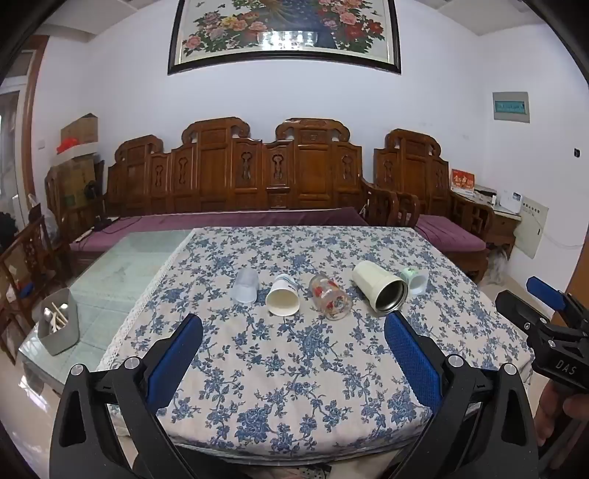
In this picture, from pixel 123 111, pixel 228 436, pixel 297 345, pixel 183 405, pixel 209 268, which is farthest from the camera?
pixel 123 111

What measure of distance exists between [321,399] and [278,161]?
4.806ft

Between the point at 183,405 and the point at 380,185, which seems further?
the point at 380,185

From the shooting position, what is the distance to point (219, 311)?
473 mm

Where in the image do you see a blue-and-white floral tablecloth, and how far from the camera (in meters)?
(294, 368), 0.351 meters

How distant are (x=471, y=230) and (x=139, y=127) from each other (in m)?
2.703

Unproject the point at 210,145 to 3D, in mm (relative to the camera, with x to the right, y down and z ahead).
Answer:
(-603, -756, 1425)

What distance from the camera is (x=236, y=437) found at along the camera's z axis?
230 mm

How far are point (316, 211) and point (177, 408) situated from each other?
1371mm

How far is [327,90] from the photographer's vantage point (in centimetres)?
132.2

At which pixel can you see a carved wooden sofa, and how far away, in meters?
(235, 172), 1.487 meters

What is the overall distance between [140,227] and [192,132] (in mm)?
780

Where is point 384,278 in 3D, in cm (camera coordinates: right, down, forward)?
(19.2, 5.9, 45.3)

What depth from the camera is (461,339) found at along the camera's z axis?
1.224 ft

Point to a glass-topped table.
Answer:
(122, 272)

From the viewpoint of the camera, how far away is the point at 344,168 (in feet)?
4.920

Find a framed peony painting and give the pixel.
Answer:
(283,33)

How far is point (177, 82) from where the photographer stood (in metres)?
1.218

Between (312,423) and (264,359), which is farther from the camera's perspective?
(264,359)

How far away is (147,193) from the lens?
1486 mm

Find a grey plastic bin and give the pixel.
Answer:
(61,331)

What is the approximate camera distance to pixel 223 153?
144.9cm
